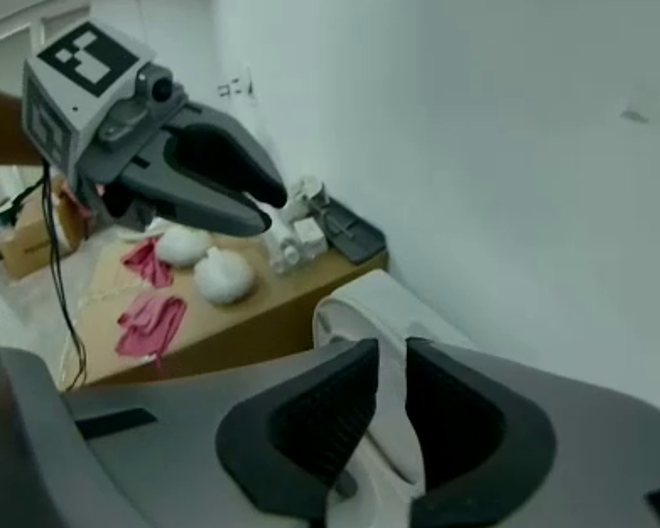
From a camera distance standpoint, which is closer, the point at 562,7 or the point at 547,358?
the point at 562,7

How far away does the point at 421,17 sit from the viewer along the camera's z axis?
0.851ft

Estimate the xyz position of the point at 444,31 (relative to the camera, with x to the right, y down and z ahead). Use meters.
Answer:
(0.150, -0.330, 0.241)

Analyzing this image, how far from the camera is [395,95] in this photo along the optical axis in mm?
389

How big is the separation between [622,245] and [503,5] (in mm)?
328

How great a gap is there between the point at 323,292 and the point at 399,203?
0.254m

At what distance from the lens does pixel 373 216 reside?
2.039 ft

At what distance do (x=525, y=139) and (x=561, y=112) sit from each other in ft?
0.187

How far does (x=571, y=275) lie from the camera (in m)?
0.248

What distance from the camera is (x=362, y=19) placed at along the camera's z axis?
1.193 ft

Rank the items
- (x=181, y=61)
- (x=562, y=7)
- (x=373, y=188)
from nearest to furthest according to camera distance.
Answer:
(x=562, y=7)
(x=373, y=188)
(x=181, y=61)

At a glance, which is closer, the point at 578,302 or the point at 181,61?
the point at 578,302

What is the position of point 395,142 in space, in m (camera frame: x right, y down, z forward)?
(0.123, -0.236, 0.446)

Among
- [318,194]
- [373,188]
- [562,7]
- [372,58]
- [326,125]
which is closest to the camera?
[562,7]

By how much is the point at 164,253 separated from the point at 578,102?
0.855 m

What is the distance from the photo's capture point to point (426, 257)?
50.8 cm

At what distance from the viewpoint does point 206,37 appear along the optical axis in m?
2.290

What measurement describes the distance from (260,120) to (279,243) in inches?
39.65

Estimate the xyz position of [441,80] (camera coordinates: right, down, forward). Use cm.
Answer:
(15.9, -27.5, 29.2)

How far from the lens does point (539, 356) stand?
13.76 inches

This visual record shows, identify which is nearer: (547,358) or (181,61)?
(547,358)

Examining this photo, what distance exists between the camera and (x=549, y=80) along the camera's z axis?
0.164 meters

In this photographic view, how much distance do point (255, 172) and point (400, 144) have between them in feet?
1.157
